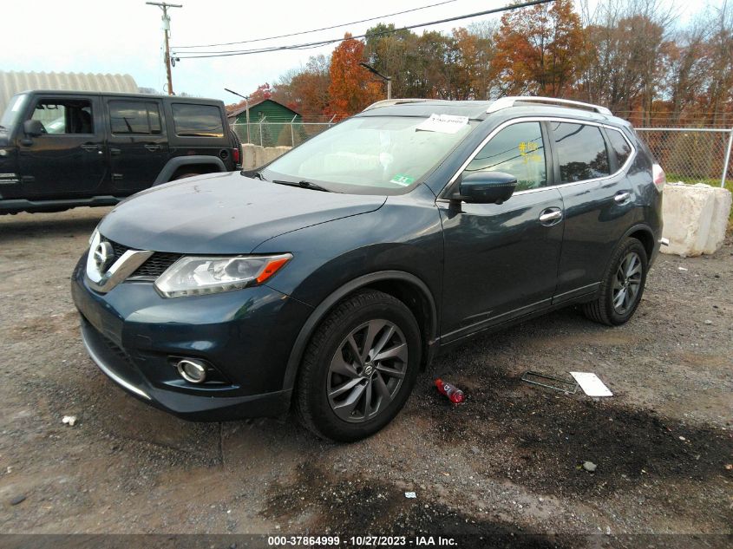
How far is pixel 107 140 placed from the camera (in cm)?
749

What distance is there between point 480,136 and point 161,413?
2.48m

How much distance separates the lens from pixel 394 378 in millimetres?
2883

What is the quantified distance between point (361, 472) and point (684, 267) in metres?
6.07

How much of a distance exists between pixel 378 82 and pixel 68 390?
49091 mm

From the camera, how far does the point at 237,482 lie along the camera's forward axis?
98.7 inches

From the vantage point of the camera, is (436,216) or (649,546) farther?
(436,216)

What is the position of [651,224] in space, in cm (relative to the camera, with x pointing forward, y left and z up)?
(457, -247, 44)

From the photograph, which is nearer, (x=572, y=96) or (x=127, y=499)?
(x=127, y=499)

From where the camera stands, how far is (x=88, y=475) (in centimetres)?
248

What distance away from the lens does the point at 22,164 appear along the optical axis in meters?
6.89

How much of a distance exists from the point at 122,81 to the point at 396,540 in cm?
1695

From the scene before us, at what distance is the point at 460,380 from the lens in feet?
11.8

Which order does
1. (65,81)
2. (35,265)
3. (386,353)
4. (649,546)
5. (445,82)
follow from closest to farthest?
(649,546) → (386,353) → (35,265) → (65,81) → (445,82)

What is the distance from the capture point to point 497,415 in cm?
316

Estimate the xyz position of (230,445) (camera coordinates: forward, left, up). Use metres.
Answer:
(2.79, 0.72, -0.91)

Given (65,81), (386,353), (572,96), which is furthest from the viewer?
(572,96)

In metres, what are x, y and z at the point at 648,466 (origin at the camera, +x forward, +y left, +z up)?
(2.74, -1.47, -1.00)

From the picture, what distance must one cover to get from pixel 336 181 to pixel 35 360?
238cm

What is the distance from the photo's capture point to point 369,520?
228cm

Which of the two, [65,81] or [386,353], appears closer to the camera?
[386,353]

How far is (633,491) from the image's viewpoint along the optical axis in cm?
254

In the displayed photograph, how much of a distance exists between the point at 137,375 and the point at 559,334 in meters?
3.42
